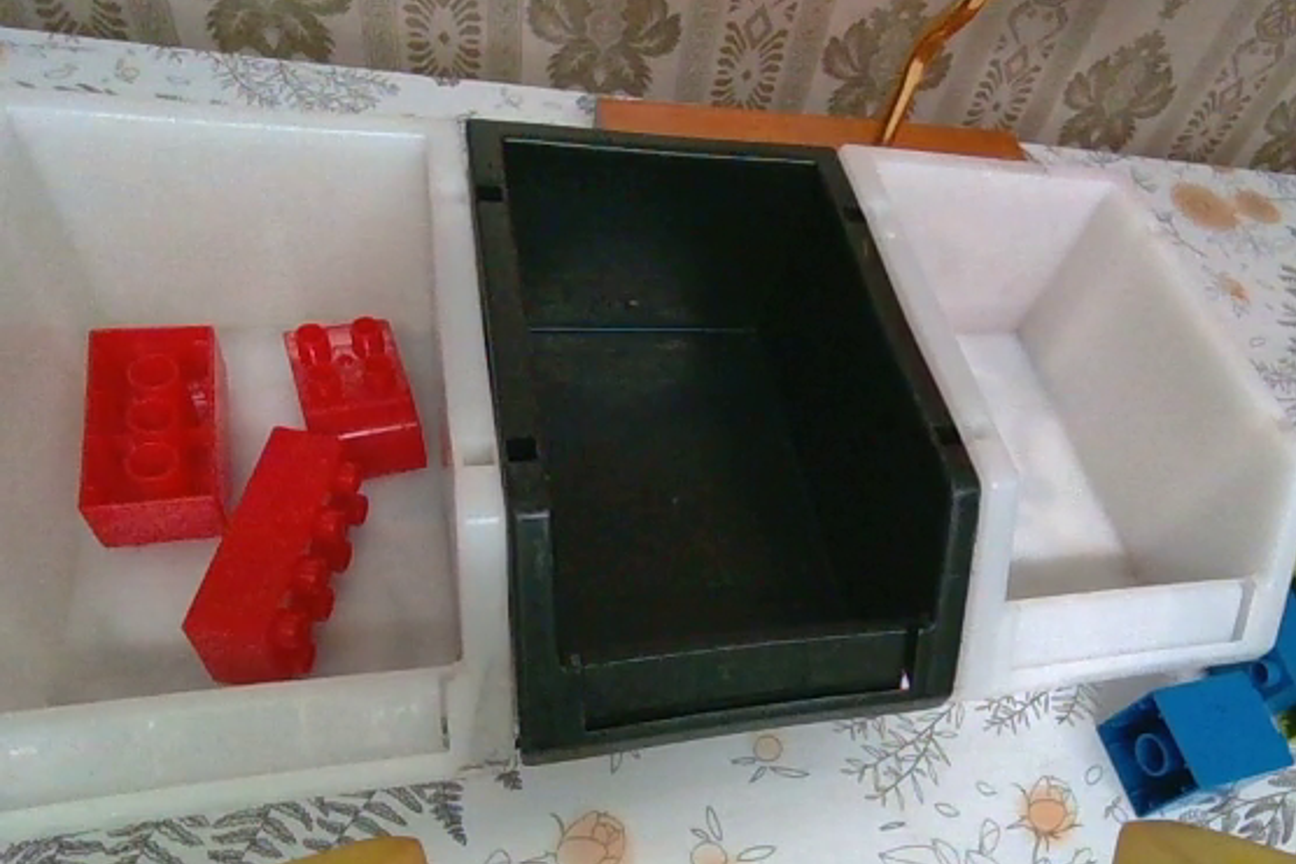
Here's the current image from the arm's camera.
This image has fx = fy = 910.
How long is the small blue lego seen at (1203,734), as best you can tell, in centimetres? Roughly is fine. 5 cm
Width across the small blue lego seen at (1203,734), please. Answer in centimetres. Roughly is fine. 3 cm
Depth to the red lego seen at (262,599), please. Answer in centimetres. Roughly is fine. 22 cm
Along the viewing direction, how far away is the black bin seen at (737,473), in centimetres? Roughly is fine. 32 cm
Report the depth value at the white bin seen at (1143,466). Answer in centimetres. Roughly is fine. 33 cm
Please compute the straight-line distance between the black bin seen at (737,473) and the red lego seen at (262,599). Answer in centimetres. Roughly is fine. 15 cm
